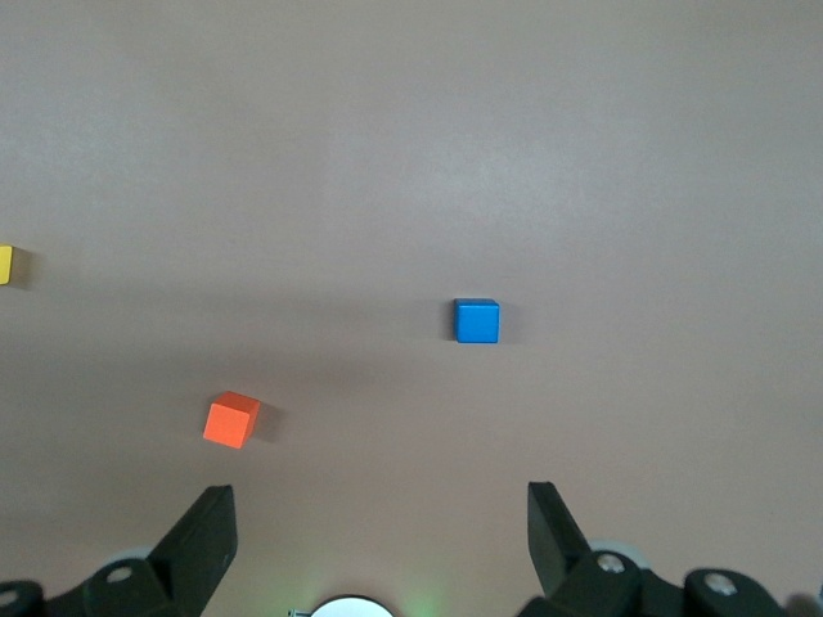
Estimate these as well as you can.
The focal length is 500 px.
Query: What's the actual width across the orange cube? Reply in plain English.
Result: Maybe 55 mm.
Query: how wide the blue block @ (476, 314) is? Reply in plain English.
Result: About 54 mm.
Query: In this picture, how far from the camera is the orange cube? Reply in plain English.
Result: 623 mm or so.
